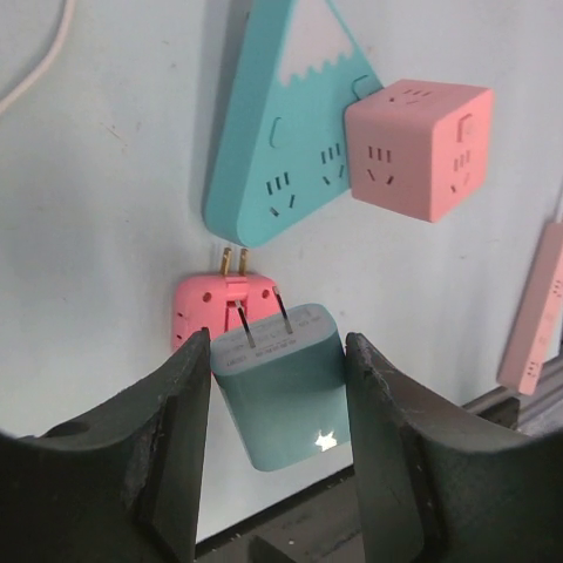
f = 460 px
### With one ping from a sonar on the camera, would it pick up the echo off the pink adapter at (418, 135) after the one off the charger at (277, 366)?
yes

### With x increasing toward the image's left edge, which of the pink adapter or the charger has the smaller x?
the pink adapter

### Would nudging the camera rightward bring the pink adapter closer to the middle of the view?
yes

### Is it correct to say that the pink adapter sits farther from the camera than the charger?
yes

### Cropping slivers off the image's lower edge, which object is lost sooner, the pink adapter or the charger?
the charger

